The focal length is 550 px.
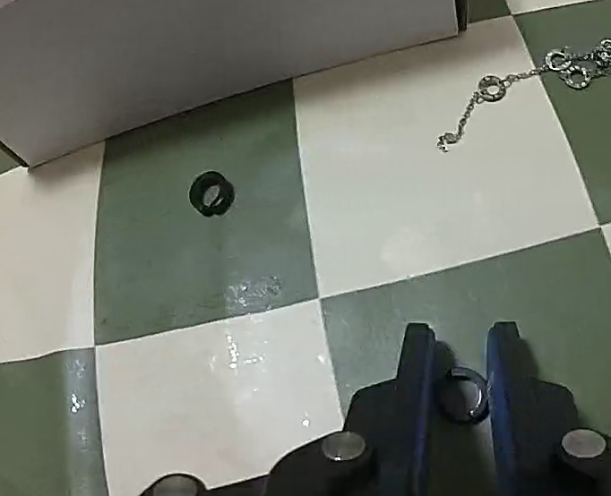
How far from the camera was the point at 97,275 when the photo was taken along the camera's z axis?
173 mm

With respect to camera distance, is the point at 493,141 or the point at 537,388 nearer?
the point at 537,388

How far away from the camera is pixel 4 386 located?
0.172 meters

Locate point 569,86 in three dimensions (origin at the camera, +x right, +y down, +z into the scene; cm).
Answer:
(7.7, -4.8, 14.5)

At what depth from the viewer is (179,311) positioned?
15.9 cm

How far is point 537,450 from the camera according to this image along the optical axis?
7.8 cm

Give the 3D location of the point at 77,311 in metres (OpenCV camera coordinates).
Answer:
(-0.077, 0.022, 0.171)

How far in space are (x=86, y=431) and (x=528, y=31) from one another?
0.619 feet

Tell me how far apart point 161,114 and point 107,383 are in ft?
0.300

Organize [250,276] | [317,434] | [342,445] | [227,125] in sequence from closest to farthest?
1. [342,445]
2. [317,434]
3. [250,276]
4. [227,125]

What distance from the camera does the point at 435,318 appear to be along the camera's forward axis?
0.134 meters

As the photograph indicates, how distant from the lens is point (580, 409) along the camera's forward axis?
0.374 ft

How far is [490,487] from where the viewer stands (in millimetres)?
115

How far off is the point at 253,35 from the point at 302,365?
0.096m

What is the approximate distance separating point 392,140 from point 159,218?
3.07 inches

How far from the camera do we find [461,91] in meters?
0.156

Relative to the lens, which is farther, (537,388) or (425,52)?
(425,52)

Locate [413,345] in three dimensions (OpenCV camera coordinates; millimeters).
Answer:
(22, 21, 114)

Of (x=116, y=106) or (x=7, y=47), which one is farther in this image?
(x=116, y=106)

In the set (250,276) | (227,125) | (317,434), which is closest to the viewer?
(317,434)

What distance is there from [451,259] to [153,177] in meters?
0.102

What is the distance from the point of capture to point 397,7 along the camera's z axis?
0.151 m

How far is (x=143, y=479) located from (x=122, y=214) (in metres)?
0.084
